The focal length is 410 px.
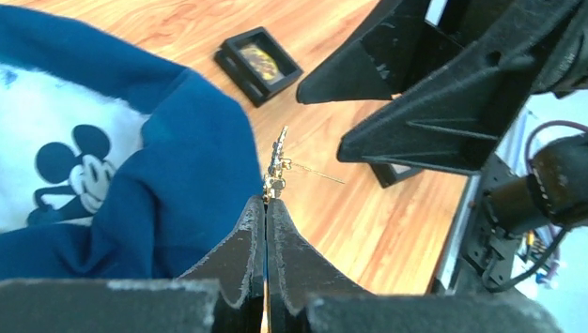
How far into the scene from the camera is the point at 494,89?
0.198 meters

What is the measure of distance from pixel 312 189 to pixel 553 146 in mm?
270

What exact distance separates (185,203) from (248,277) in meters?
0.140

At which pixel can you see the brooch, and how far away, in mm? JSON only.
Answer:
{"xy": [275, 169], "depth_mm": 146}

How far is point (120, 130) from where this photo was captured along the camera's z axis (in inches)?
11.09

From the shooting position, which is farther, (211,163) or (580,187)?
(580,187)

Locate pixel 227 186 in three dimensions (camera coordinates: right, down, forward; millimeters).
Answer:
(-37, 11, 226)

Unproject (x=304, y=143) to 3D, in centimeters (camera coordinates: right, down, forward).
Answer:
(1.0, -2.4, 41.8)

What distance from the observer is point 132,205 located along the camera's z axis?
0.211 metres

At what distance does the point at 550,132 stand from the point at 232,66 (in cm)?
59.5

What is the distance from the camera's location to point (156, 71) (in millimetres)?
270

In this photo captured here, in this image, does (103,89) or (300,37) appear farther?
(300,37)

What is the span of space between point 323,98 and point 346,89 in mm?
15

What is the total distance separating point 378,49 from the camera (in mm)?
242

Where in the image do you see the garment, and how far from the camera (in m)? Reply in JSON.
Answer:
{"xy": [176, 184], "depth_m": 0.206}

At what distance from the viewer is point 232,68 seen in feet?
1.302

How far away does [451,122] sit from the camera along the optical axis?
0.207 m

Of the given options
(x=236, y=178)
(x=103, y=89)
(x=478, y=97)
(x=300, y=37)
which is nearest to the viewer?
(x=478, y=97)

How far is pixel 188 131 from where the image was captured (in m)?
0.216
